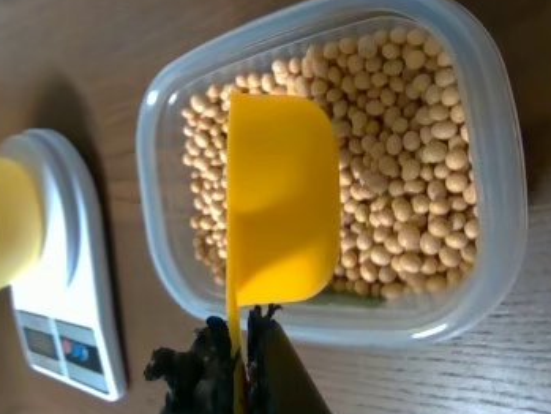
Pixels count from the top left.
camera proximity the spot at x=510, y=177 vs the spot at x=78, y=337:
spot at x=510, y=177
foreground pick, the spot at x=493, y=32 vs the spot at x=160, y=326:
spot at x=493, y=32
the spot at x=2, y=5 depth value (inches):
18.5
